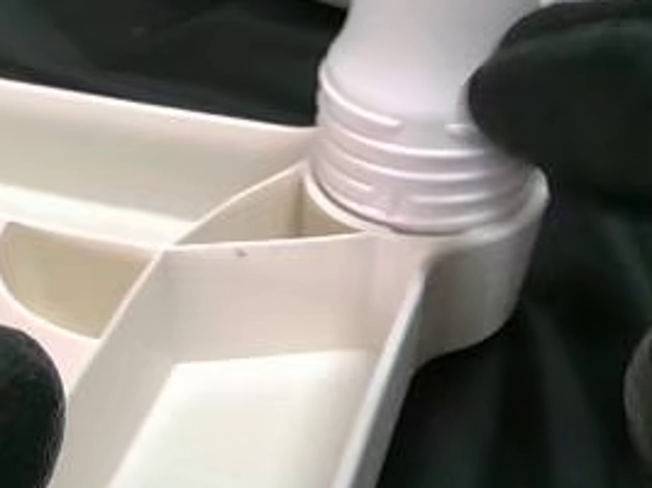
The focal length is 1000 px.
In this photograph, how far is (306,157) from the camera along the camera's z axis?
20.8cm

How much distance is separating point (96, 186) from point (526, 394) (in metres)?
0.11

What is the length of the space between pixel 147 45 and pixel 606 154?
0.20 m

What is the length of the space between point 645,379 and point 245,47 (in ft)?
0.80

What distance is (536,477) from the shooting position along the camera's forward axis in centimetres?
18.4

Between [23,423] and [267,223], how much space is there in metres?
0.12

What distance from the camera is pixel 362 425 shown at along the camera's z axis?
0.15 m

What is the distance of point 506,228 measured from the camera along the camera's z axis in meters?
0.19

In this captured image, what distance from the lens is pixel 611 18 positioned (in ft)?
0.49

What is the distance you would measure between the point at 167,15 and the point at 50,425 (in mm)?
265

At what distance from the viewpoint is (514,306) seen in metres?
0.22

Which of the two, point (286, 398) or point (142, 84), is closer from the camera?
point (286, 398)

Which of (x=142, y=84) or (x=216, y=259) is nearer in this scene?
(x=216, y=259)

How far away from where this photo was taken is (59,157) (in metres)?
0.23

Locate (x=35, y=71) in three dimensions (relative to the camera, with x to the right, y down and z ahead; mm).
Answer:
(-89, -53, 304)

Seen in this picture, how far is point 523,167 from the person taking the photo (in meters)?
0.19

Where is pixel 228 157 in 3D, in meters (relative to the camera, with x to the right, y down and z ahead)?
(-0.021, -0.019, 0.220)

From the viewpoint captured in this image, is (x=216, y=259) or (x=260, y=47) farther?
(x=260, y=47)

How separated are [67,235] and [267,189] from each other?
1.62 inches

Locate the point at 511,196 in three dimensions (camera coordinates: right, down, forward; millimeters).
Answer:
(35, -9, 191)

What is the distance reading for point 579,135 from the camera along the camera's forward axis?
0.518ft
